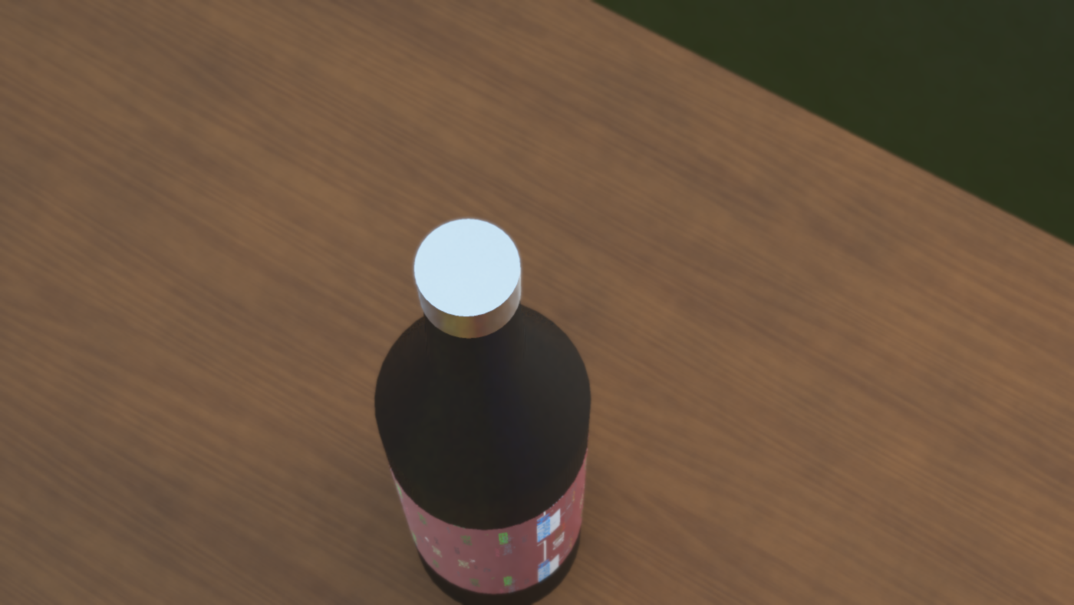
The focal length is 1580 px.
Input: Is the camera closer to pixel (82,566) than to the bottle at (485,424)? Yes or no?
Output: No.
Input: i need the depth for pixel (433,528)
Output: 59.2 centimetres.
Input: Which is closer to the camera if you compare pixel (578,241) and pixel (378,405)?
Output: Pixel (378,405).
